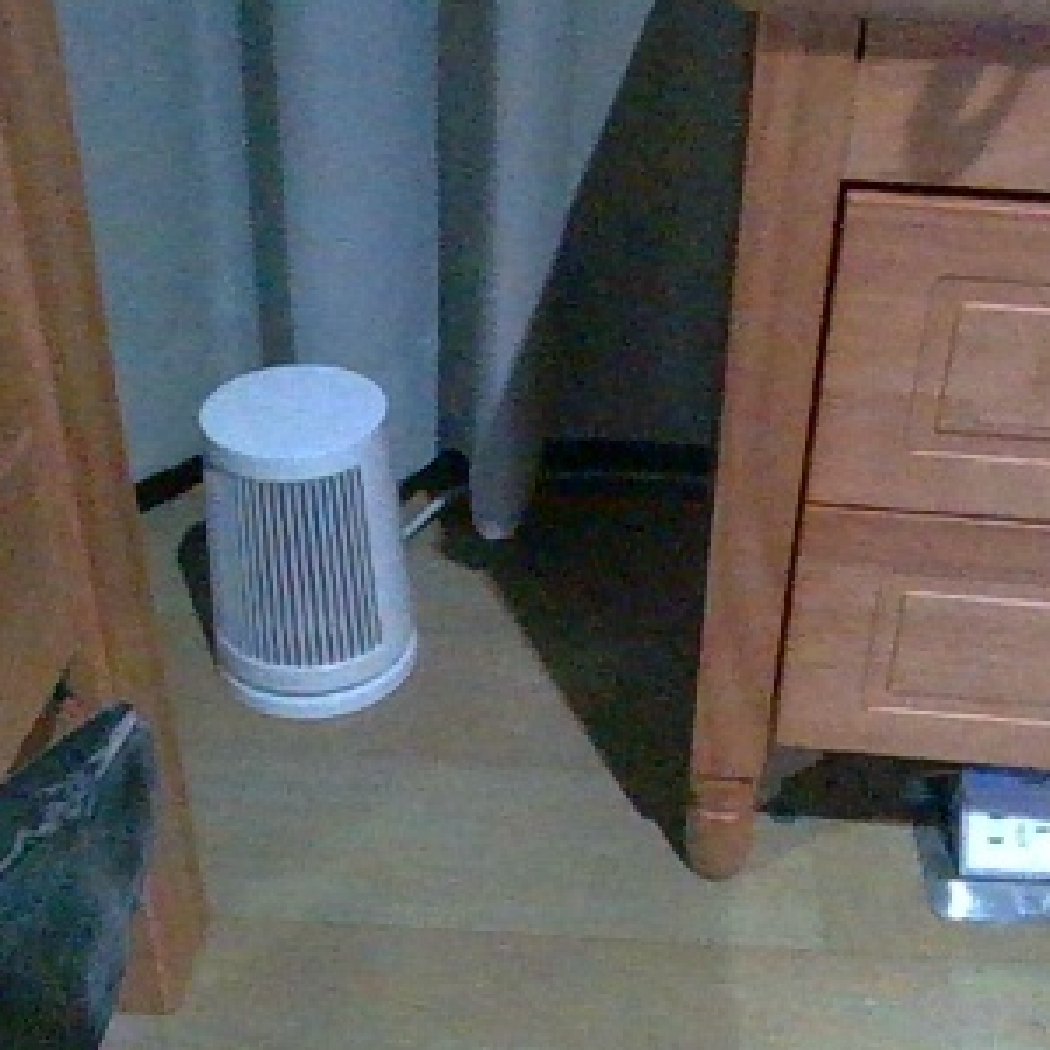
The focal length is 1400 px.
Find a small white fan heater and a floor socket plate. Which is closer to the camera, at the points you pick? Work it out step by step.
Small white fan heater: at (309, 540), depth ≈ 83.0 cm
Floor socket plate: at (1030, 841), depth ≈ 73.5 cm
Comparison: 73.5 < 83.0
Closer: floor socket plate
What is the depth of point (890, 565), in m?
0.62
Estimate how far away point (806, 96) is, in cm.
51.6
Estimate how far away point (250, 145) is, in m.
0.85
